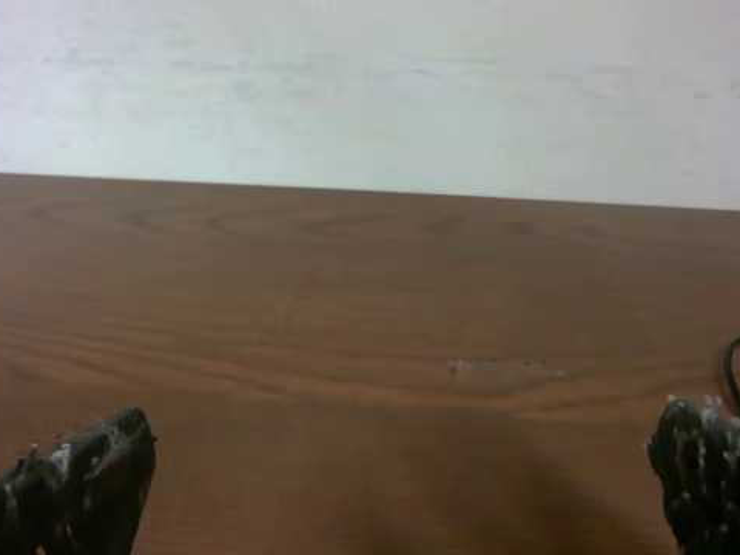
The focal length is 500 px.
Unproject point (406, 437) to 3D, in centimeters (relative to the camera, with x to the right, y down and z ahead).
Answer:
(2.2, 9.5, 29.9)

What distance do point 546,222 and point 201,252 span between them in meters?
0.360

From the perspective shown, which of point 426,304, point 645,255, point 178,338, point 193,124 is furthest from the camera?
point 193,124

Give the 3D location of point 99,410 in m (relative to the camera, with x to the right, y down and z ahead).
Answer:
(-0.167, 0.083, 0.317)

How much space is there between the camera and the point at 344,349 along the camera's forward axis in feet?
1.197

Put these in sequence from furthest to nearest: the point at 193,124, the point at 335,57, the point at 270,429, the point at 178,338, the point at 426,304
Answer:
the point at 193,124 → the point at 335,57 → the point at 426,304 → the point at 178,338 → the point at 270,429

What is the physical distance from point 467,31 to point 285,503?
1.516 ft

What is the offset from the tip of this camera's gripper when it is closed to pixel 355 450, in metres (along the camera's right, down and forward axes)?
(-0.012, 0.066, 0.196)

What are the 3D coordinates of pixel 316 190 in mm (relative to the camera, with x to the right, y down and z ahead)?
(-63, -105, 607)

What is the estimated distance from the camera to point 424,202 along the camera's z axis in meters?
0.580

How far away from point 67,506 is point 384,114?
529 millimetres

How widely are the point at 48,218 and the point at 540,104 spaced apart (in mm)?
541

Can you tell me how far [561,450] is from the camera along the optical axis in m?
0.289

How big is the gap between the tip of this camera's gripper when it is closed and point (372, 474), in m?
0.197

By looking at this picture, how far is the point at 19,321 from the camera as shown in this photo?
15.45 inches

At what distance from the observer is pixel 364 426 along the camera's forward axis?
306 millimetres

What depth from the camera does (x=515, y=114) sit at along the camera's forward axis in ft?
1.770

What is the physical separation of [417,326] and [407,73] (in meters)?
0.291

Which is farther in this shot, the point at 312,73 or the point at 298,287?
the point at 312,73

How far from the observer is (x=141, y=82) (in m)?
0.567

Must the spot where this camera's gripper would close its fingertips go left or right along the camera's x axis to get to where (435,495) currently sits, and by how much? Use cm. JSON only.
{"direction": "right", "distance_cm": 3.1}

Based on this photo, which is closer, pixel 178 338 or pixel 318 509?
pixel 318 509

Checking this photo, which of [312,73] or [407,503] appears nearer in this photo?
[407,503]

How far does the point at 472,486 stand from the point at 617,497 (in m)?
0.078

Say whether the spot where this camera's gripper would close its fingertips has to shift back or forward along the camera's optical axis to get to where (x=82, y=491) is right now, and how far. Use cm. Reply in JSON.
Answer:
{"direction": "back", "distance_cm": 1.8}

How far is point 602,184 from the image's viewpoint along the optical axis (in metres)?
0.570

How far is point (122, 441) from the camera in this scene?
3.43 inches
